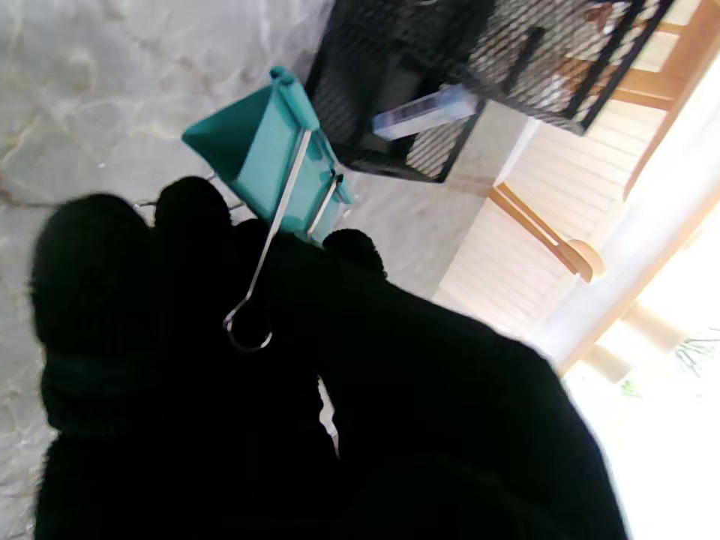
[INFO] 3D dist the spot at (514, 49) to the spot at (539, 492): 0.176 metres
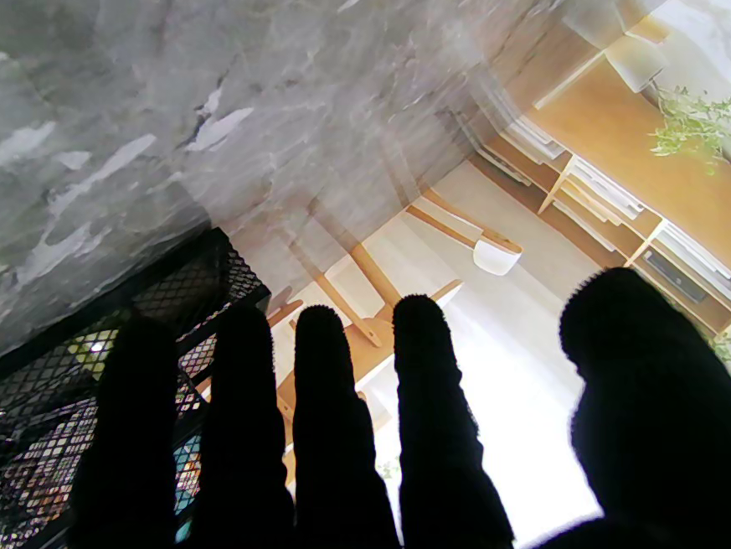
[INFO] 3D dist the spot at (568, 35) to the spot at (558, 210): 0.201 metres
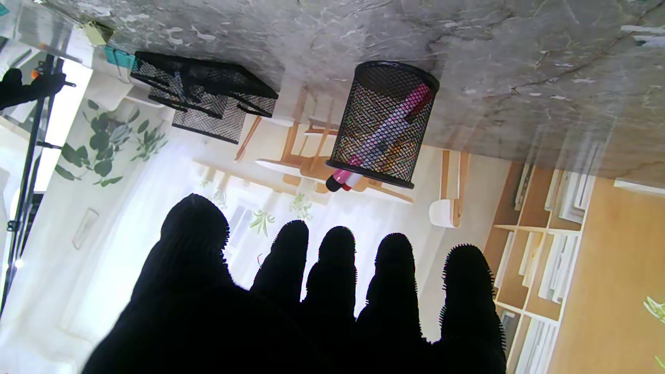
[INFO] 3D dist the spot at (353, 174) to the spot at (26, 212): 1.276 metres
